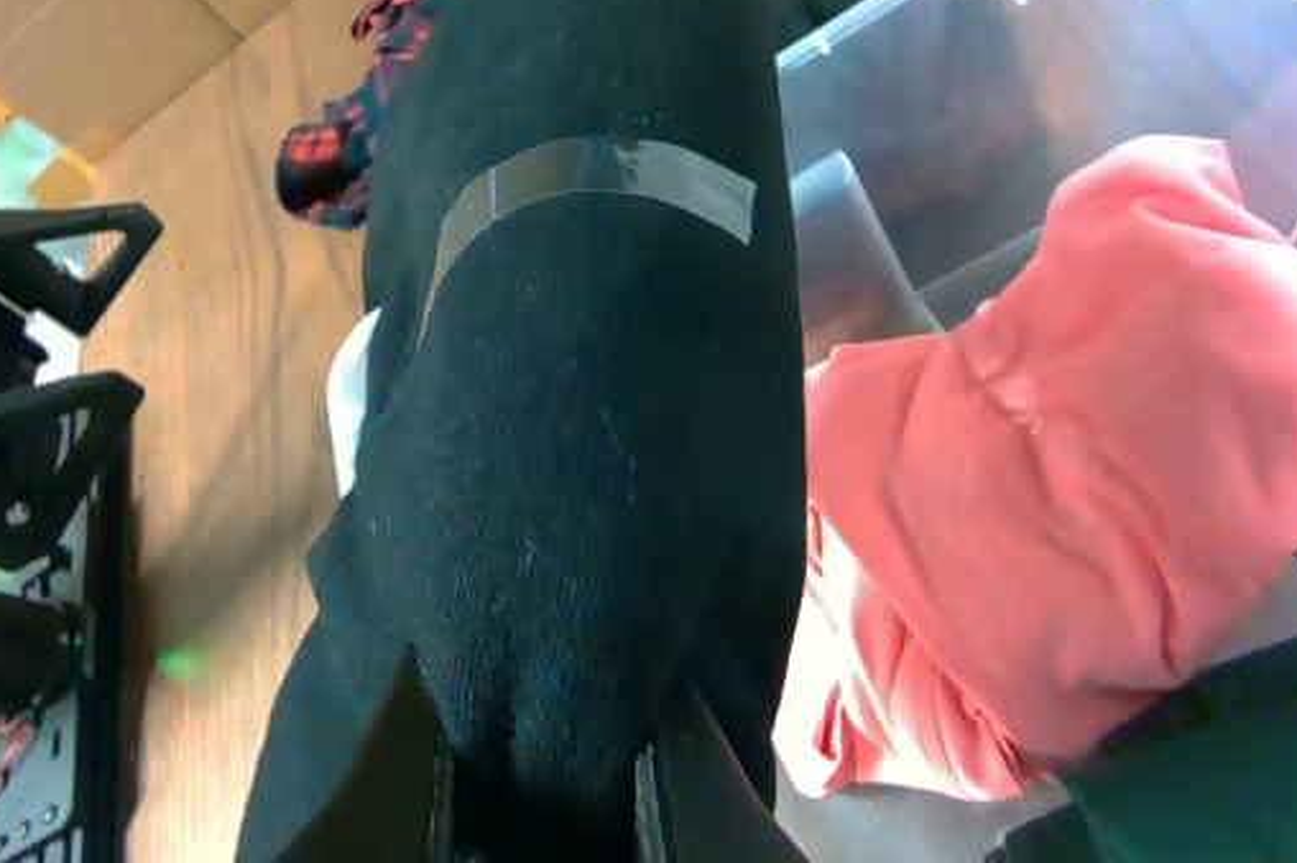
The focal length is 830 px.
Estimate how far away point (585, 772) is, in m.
0.064
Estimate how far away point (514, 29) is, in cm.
12.1
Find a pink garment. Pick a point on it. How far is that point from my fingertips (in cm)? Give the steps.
Where the fingertips would meet: at (547, 704), depth ≈ 9.5 cm
Pink garment: at (1094, 455), depth ≈ 22.3 cm
Forward = object depth − fingertip depth = 22.3 − 9.5 = 12.8 cm
Right of the fingertips ≈ 14.8 cm
Down from the fingertips ≈ -2.0 cm
Distance = √(forward² + right² + down²) = √(12.8² + 14.8² + (-2.0)²) = 19.7 cm
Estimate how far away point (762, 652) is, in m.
0.092
